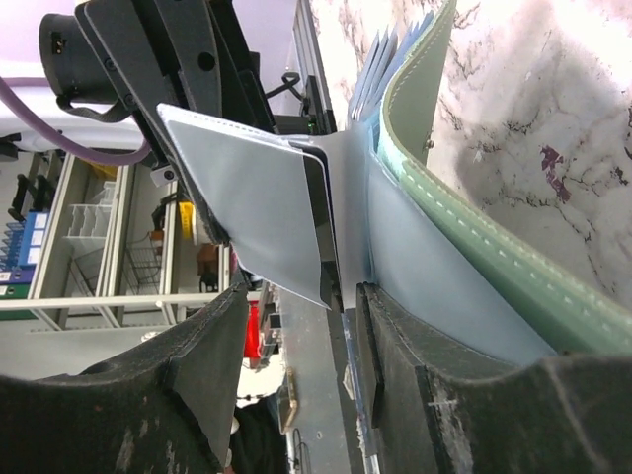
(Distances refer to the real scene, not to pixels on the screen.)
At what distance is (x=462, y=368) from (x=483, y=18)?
194 mm

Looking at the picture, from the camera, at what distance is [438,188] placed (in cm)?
11.5

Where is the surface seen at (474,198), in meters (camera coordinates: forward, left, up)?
(0.204, -0.082, 0.022)

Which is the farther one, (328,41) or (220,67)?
(328,41)

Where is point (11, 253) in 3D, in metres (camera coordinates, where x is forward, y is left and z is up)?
(2.109, 1.698, -0.074)

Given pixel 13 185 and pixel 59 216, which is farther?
pixel 13 185

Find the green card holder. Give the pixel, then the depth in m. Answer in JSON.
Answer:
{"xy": [464, 228], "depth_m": 0.111}

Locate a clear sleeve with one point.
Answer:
(247, 197)

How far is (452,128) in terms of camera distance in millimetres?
222

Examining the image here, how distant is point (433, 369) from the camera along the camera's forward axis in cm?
6.4

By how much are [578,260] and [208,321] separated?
0.13 metres

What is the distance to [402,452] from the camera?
0.08m

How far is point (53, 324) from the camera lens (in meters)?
2.16

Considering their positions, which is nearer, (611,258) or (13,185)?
(611,258)

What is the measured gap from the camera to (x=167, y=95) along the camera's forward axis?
174mm

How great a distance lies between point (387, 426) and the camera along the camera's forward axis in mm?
95

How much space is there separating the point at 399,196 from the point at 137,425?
0.10 metres

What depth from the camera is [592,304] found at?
8.8cm
